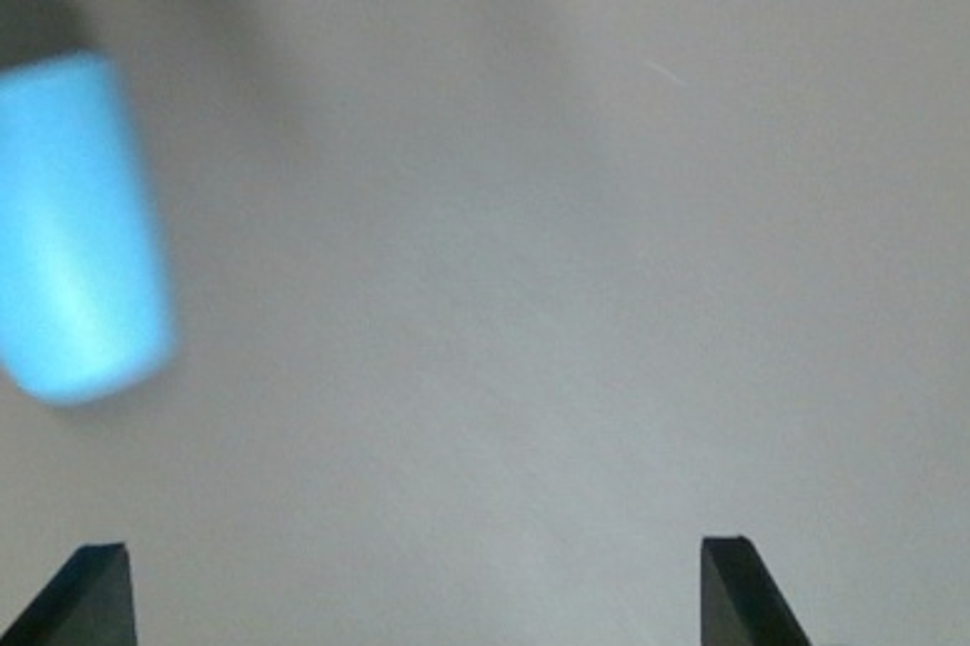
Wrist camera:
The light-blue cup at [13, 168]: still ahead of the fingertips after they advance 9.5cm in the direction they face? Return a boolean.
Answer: true
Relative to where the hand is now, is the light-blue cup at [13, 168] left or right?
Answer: left
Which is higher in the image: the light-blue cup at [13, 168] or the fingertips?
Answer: the light-blue cup at [13, 168]
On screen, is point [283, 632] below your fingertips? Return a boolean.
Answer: true
